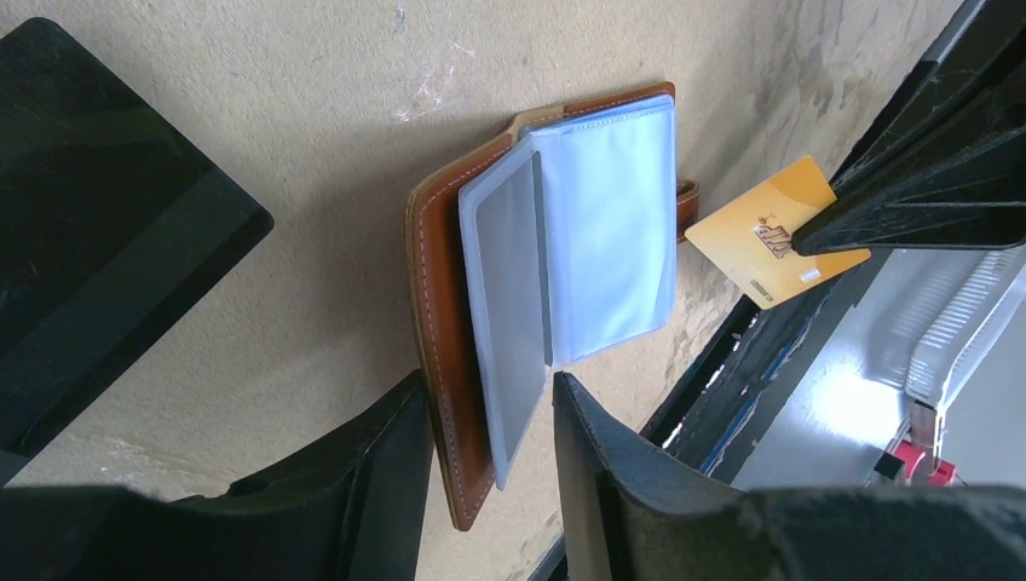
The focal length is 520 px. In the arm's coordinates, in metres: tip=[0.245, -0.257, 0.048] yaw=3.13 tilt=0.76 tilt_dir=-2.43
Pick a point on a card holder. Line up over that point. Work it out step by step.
Card holder: at (436, 265)
Spot straight below the gripper: (493, 380)
Error right in the image: about -0.020 m
Error up in the image: about 0.040 m
Image right, in the arm's axes = (cos(yaw), sin(yaw)) = (cos(3.13), sin(3.13)) = (-1.000, 0.012)
Image up, in the arm's axes = (-sin(yaw), cos(yaw)) = (-0.012, -1.000)
Move = error right * image right + error up * image up = -0.020 * (-1.000, 0.012) + 0.040 * (-0.012, -1.000) = (0.020, -0.040) m
Target = tip + move = (0.245, -0.257) + (0.020, -0.040) = (0.265, -0.297) m
Length of the move = sqrt(0.020^2 + (-0.040)^2) = 0.045 m
Lined up to begin with (within 0.02 m)? 0.045 >= 0.02, so no
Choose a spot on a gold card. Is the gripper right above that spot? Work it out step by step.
Gold card: at (742, 236)
Spot straight below the gripper: (493, 380)
Error right in the image: about 0.133 m
Error up in the image: about 0.022 m
Image right, in the arm's axes = (cos(yaw), sin(yaw)) = (cos(3.13), sin(3.13)) = (-1.000, 0.012)
Image up, in the arm's axes = (-sin(yaw), cos(yaw)) = (-0.012, -1.000)
Move = error right * image right + error up * image up = 0.133 * (-1.000, 0.012) + 0.022 * (-0.012, -1.000) = (-0.133, -0.020) m
Target = tip + move = (0.245, -0.257) + (-0.133, -0.020) = (0.112, -0.277) m
Length of the move = sqrt((-0.133)^2 + (-0.020)^2) = 0.134 m
Lined up (within 0.02 m)? 0.134 >= 0.02, so no
